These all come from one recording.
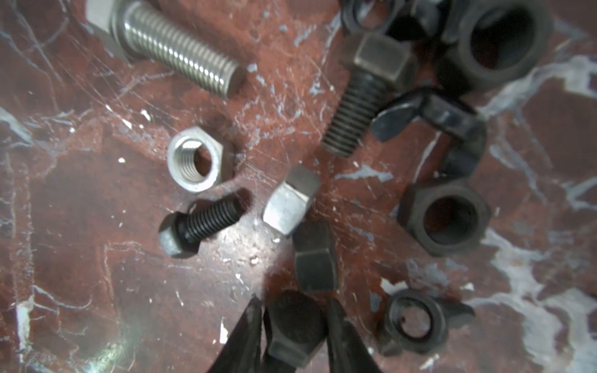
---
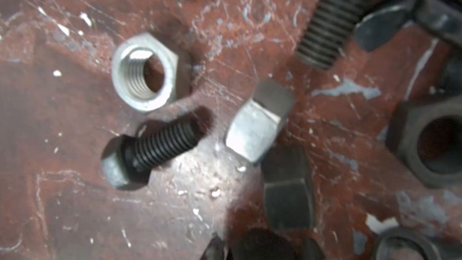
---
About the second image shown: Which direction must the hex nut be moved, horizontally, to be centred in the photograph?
right
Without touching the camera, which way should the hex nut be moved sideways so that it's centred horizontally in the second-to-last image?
right
